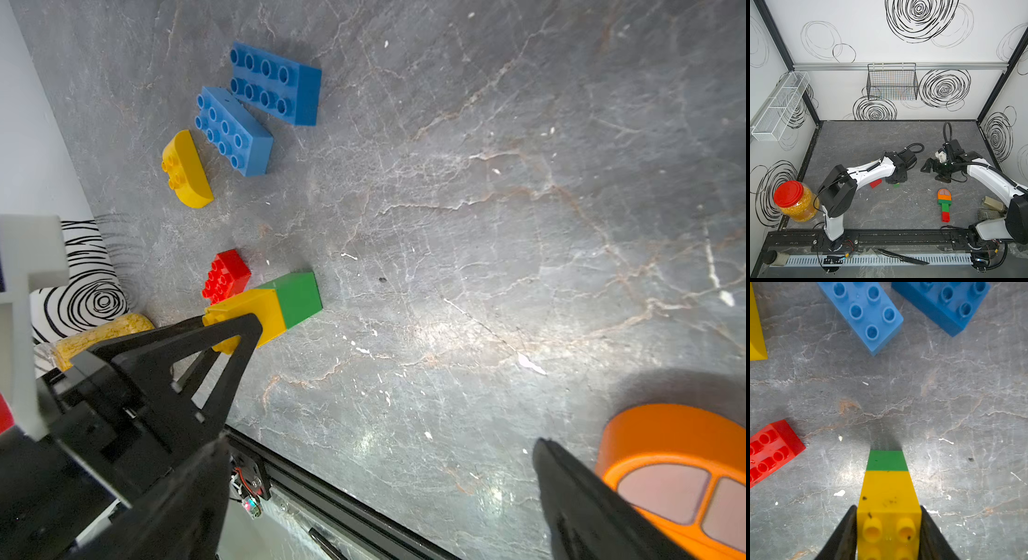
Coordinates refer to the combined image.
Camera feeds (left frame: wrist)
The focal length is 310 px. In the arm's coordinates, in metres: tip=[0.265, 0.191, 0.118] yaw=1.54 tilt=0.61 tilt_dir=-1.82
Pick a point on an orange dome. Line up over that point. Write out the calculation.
Orange dome: at (701, 450)
Where the gripper would land: (494, 316)
Offset right in the picture ≈ 0.090 m
Offset up in the picture ≈ -0.020 m
Picture right, in the arm's axes = (cos(yaw), sin(yaw)) = (cos(1.54), sin(1.54)) = (0.031, 1.000)
Picture up, in the arm's axes = (-sin(yaw), cos(yaw)) = (-1.000, 0.031)
Move = offset right × picture right + offset up × picture up = 0.090 × (0.031, 1.000) + (-0.020) × (-1.000, 0.031) = (0.023, 0.089) m
Goal = tip + move = (0.265, 0.191) + (0.023, 0.089) = (0.288, 0.280) m
Distance to move = √(0.023² + 0.089²) = 0.092 m
Already lined up (within 0.02 m)? 0.092 ≥ 0.02, so no
